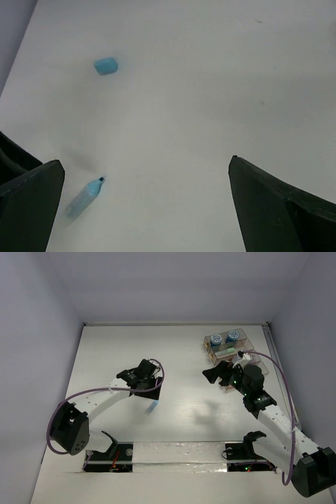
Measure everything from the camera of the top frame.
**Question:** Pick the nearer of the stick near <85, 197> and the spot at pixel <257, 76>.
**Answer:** The spot at pixel <257, 76>.

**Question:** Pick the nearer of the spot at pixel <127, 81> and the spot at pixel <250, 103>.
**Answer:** The spot at pixel <250, 103>.

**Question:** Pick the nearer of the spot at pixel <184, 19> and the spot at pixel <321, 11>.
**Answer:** The spot at pixel <321, 11>.

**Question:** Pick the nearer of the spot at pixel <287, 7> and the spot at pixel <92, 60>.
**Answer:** The spot at pixel <287, 7>.

